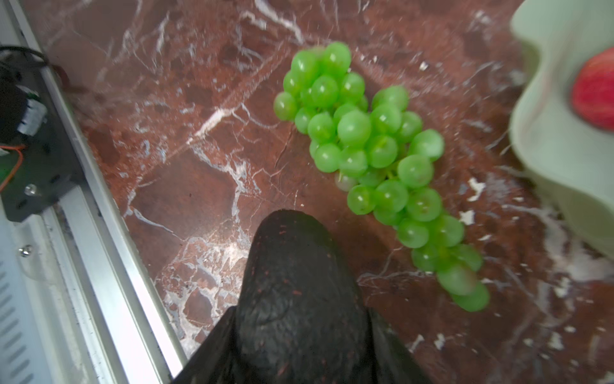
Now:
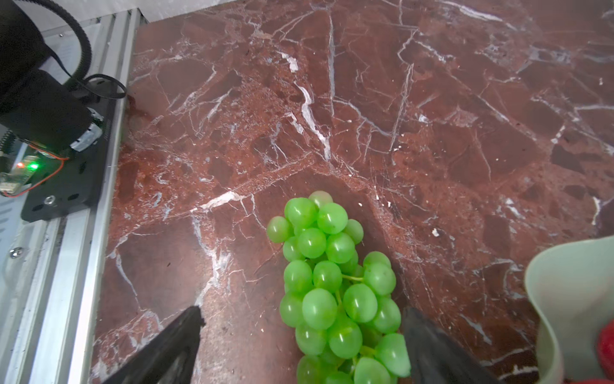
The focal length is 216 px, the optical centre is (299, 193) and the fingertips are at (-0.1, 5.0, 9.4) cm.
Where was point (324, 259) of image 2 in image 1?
[340, 104]
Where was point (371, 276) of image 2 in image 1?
[386, 99]
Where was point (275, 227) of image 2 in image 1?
[282, 102]
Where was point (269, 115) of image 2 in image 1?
[223, 23]
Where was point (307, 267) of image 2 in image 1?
[327, 116]
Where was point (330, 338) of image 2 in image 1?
[369, 155]
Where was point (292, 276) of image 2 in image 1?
[318, 127]
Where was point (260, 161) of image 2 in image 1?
[235, 70]
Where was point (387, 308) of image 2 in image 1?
[407, 117]
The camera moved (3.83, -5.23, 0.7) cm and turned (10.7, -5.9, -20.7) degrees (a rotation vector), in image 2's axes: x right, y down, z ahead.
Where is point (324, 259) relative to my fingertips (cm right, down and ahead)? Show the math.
In image 1: (340, 104)
Lens distortion: small, but non-square pixels can throw off triangulation
Depth by eye: about 13.9 cm
Right of the camera: about 1.6 cm
Down from the camera: about 4.0 cm
From the fingertips = (right, down, depth) - fingertips = (1.6, 4.0, 13.9) - (-0.1, 5.0, 9.4) = (1.7, -1.0, 4.5) cm
Between the fingers? no
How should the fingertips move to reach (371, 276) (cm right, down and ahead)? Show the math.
In image 1: (386, 99)
Lens distortion: small, but non-square pixels can throw off triangulation
Depth by eye: about 13.0 cm
Right of the camera: about 4.4 cm
Down from the camera: about 4.7 cm
From the fingertips = (right, down, depth) - fingertips = (4.4, 4.7, 13.0) - (-0.1, 5.0, 9.4) = (4.5, -0.3, 3.6) cm
Between the fingers? no
